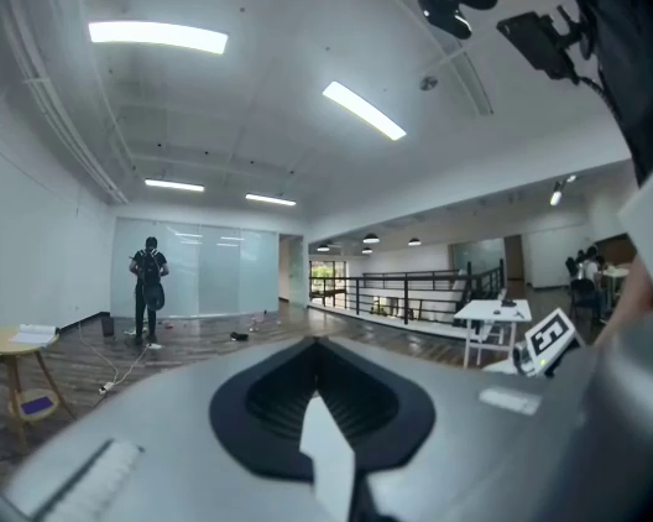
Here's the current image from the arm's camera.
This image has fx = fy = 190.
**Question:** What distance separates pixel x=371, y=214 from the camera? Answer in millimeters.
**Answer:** That's 3809 millimeters.

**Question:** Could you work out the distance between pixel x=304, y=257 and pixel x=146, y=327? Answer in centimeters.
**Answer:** It's about 416.6 centimeters.

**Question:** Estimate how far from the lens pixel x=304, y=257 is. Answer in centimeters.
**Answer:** I'd estimate 543.0 centimeters.

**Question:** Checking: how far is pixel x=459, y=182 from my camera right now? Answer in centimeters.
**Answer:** Around 247.4 centimeters.

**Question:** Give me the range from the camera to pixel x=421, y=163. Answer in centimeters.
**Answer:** It's about 291.1 centimeters away.

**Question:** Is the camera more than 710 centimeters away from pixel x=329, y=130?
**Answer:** No

